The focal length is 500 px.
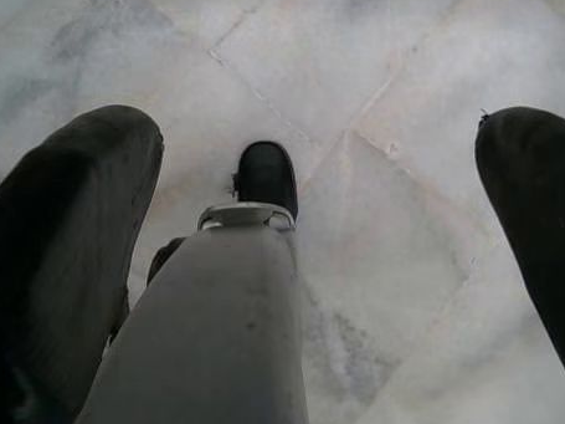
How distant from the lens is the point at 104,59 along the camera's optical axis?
23.88 inches

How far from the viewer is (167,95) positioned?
2.011 ft

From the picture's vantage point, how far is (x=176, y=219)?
2.098ft

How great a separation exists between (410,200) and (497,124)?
55.4 cm

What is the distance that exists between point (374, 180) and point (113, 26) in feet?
1.201

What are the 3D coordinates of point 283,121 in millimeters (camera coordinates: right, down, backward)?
(2, -112, -619)

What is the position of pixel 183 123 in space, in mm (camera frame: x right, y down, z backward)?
(-121, -108, -619)

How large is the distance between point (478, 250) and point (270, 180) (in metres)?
0.286

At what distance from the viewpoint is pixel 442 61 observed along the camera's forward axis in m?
0.605

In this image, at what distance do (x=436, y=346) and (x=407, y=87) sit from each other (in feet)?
1.110

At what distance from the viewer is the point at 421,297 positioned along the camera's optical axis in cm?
65.7

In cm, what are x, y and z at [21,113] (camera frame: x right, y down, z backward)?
(-31.4, -11.9, -61.9)

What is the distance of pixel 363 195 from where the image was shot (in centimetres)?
63.4

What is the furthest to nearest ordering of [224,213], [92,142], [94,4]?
[94,4]
[224,213]
[92,142]

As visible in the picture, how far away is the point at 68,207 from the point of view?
0.223 ft

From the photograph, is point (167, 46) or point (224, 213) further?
point (167, 46)

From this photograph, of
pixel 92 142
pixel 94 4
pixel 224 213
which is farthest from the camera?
pixel 94 4

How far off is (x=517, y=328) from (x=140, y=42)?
0.601 metres

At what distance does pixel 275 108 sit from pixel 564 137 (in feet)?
1.814

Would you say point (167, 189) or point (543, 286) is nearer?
point (543, 286)

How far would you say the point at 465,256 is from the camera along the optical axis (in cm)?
64.6

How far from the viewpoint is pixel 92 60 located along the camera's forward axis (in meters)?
0.607

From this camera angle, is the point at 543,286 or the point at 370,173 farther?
the point at 370,173
